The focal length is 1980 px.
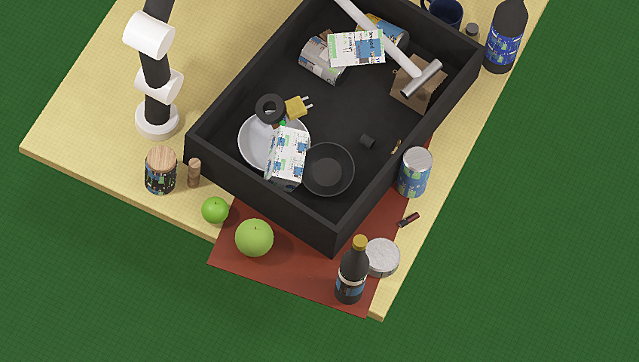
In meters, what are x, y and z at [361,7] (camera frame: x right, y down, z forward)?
(0.097, -0.403, 4.611)

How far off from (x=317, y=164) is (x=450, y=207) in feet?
2.913

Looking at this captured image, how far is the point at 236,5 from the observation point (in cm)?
459.7

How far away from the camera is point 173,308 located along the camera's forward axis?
4.946 meters

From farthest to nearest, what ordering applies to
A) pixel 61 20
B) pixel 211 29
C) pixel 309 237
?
pixel 61 20
pixel 211 29
pixel 309 237

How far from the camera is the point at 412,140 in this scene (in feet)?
14.154

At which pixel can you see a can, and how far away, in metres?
(382, 257), 4.254 metres

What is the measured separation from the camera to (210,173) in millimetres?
4325

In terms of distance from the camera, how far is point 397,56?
441.2cm

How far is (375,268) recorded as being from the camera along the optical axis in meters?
4.240

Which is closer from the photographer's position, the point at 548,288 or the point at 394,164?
the point at 394,164

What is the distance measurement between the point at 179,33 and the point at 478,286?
1.079 m

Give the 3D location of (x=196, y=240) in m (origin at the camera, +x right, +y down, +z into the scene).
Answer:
(-0.314, 0.153, 5.049)

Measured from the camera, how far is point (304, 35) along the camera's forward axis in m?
4.567

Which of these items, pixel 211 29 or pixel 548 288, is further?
pixel 548 288

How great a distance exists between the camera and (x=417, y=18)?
4.508 metres

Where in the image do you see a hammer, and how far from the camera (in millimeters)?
[395,53], 4413 millimeters

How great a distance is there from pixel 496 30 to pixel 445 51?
14.9cm

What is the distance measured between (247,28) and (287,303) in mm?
785
